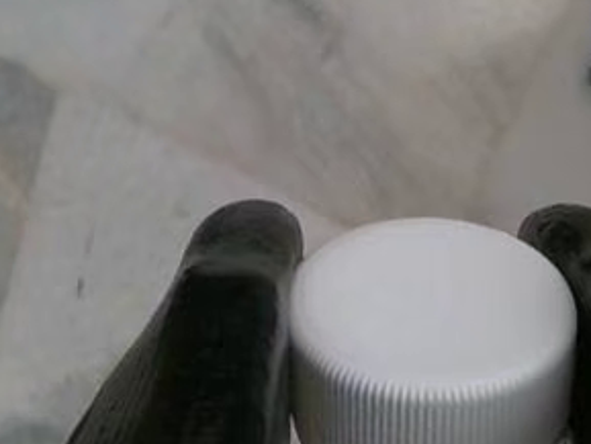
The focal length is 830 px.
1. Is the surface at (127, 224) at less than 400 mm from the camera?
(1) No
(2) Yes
1
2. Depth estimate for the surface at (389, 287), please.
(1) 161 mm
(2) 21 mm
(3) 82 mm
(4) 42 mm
3
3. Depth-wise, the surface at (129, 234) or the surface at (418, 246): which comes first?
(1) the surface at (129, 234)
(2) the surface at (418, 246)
2
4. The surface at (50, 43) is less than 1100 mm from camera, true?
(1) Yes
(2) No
1
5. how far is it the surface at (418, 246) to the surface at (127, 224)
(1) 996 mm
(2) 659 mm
2
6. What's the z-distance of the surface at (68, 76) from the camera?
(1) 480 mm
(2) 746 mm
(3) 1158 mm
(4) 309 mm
2
